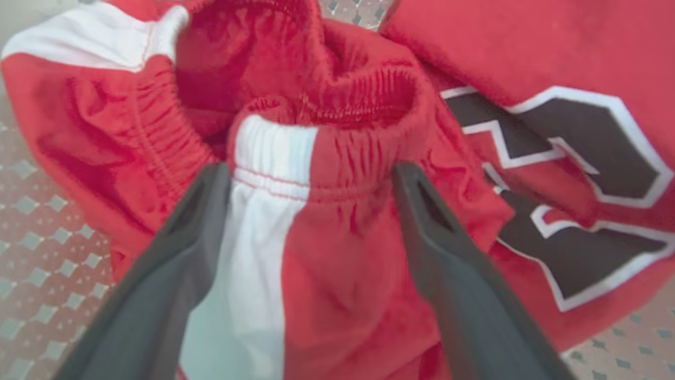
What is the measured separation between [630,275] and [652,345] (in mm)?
112

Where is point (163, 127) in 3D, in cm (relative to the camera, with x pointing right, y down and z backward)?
(-4.8, -1.7, -11.3)

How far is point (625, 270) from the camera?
4.09 inches

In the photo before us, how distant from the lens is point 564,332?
11.8 centimetres

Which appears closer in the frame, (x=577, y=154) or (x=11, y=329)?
(x=577, y=154)

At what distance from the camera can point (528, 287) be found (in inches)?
4.91

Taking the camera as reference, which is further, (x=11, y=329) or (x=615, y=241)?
(x=11, y=329)

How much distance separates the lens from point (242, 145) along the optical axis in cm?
10.0

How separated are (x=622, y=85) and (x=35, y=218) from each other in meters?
0.185

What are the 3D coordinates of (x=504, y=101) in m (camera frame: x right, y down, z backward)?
(0.046, -0.024, -0.113)

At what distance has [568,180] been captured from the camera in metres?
0.118

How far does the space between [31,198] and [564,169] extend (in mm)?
173

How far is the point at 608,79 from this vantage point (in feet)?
0.330

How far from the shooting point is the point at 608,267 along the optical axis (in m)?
0.106

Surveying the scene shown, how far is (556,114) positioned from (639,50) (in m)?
0.024

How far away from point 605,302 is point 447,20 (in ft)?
0.282

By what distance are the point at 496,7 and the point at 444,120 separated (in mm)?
36

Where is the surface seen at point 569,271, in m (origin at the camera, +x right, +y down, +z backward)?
(0.061, 0.021, -0.114)

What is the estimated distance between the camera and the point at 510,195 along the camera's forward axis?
124mm

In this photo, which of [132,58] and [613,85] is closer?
[613,85]

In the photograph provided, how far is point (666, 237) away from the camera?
101mm
